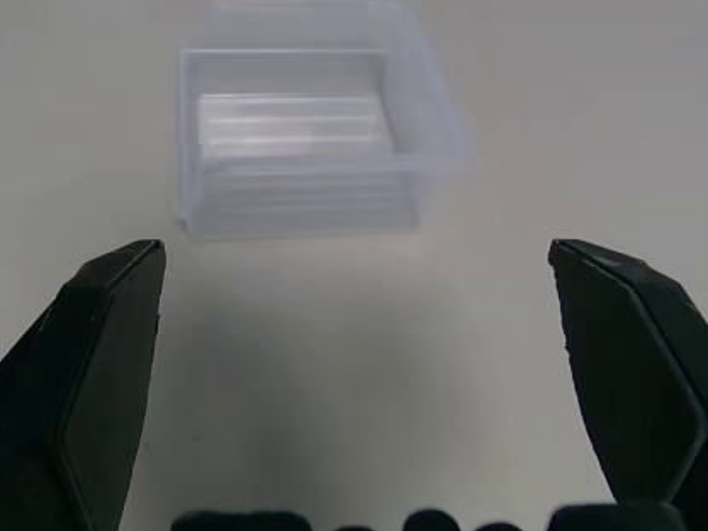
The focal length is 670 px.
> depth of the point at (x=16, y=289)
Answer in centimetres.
22.6 cm.
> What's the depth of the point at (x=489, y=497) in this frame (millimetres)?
208 mm.
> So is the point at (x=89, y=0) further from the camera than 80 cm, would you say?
No.
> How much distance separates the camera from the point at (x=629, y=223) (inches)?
11.5 in.
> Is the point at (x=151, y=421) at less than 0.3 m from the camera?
Yes.
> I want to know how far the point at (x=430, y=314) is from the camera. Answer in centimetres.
24.7 cm.
